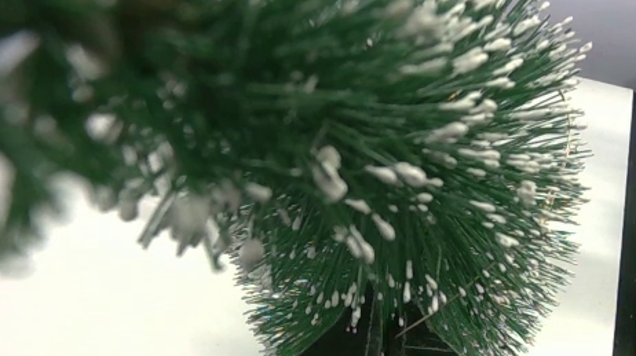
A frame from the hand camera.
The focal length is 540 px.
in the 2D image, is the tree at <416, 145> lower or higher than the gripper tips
higher
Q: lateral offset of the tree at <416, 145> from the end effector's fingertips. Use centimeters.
right: 0.5 cm
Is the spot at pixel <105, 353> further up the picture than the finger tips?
no
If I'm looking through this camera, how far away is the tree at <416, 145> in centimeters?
9.5 cm
